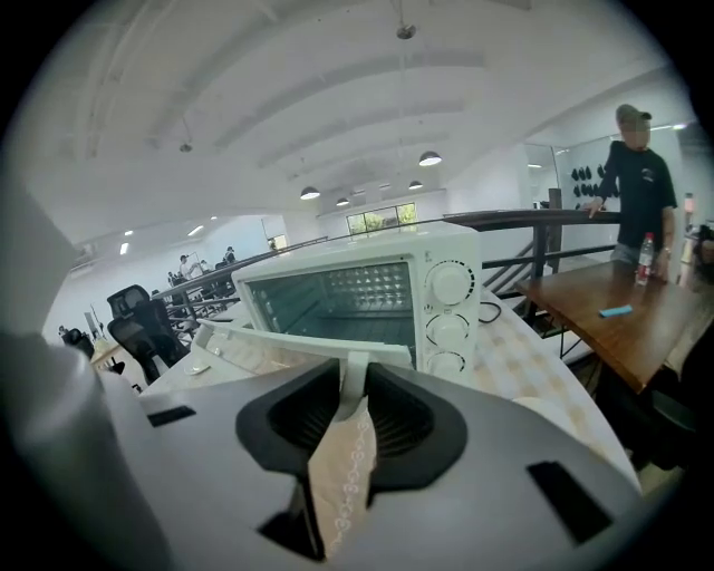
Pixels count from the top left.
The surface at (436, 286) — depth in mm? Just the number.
186

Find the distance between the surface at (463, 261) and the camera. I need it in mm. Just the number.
166

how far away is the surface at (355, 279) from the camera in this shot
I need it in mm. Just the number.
509

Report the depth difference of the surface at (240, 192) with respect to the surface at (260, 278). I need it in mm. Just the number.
3388

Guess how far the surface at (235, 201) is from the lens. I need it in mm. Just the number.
3611

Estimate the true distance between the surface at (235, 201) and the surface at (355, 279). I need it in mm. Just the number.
4915

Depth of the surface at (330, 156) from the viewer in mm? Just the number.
4218

